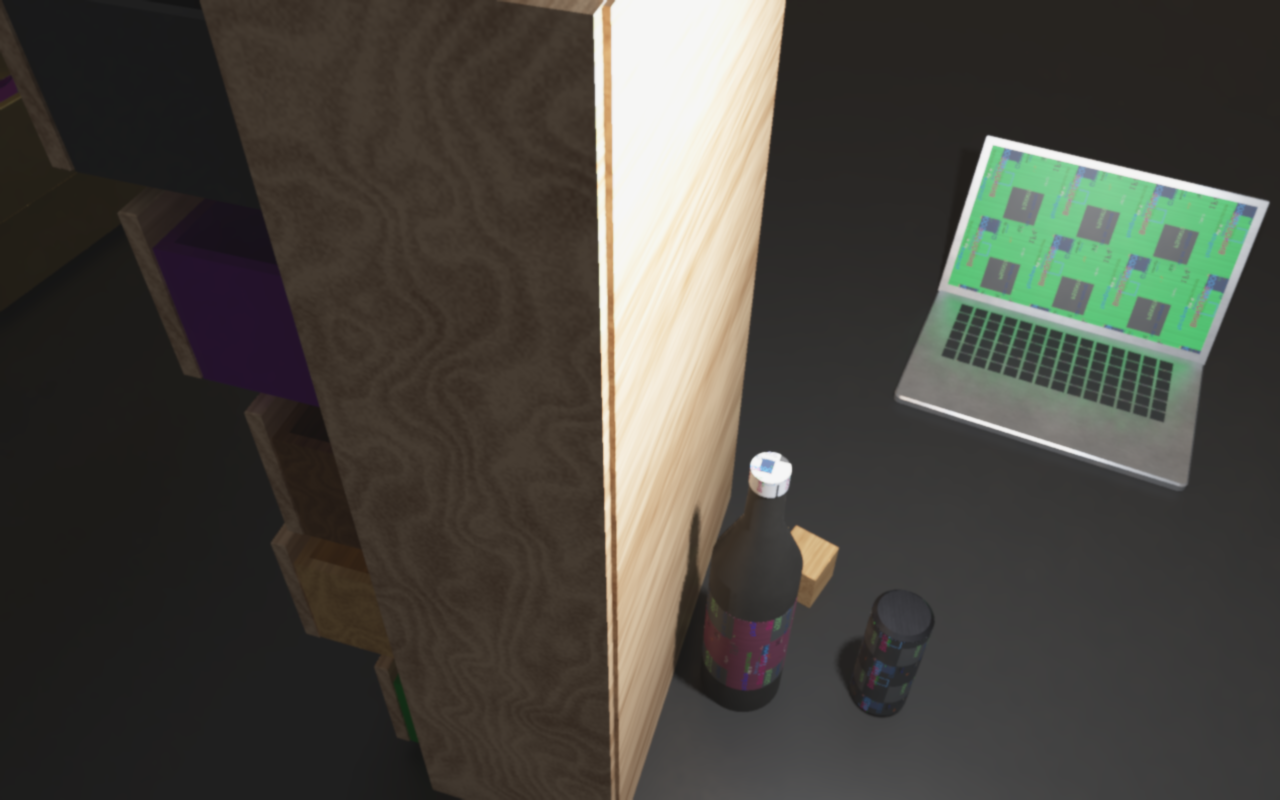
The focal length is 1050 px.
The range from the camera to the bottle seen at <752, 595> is 2.8 feet.
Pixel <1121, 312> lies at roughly 4.3 feet from the camera.
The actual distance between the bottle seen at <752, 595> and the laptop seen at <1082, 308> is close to 2.4 feet.
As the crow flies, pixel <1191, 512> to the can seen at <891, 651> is 1.6 feet.
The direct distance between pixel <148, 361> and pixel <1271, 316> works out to 4.7 feet.
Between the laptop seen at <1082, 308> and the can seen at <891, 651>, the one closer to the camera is the can.
